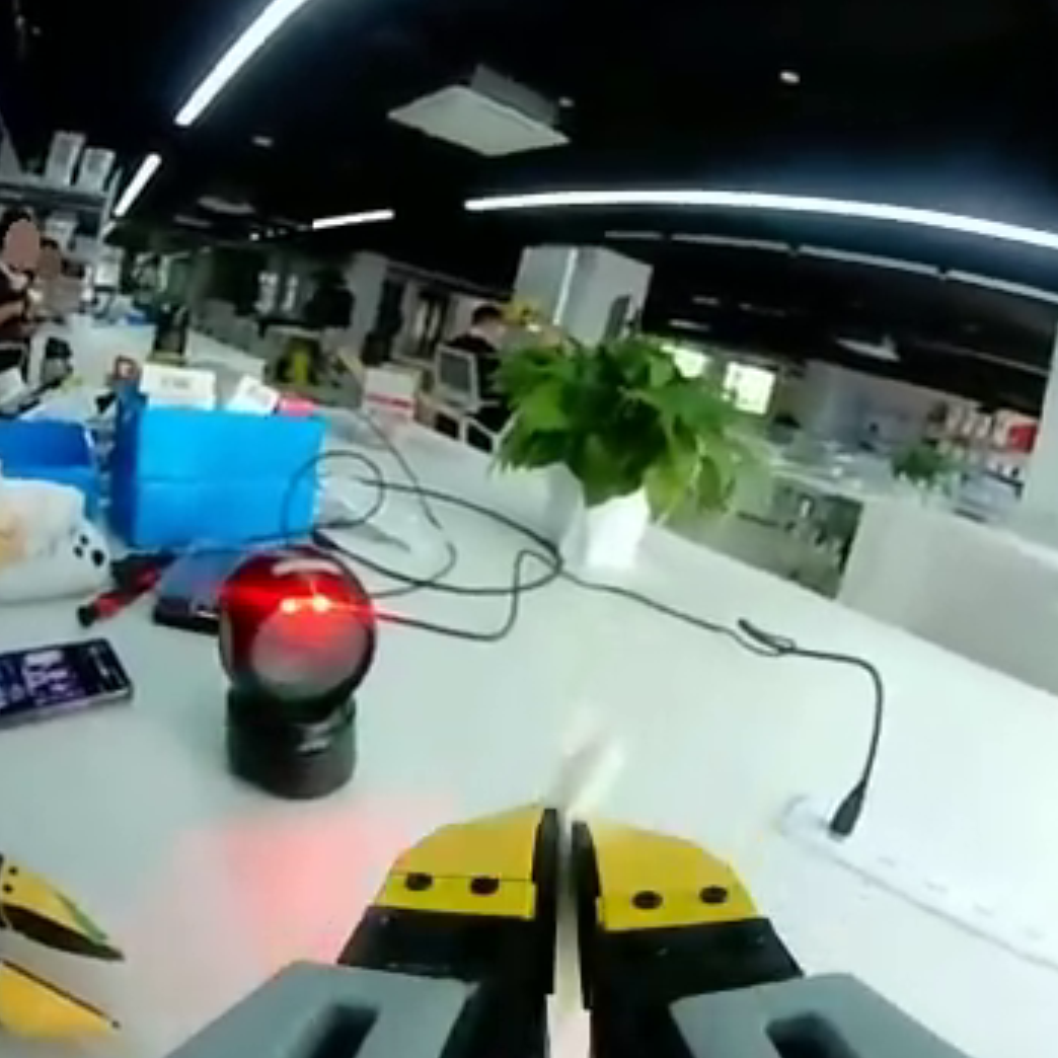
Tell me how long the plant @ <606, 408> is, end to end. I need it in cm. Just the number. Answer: 29.1
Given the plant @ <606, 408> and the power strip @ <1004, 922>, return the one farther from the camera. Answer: plant
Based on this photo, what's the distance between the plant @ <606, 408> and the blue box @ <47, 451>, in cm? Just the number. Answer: 74.0
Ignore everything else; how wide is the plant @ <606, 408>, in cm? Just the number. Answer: 20.0
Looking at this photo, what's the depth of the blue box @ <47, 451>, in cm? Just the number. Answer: 60.2
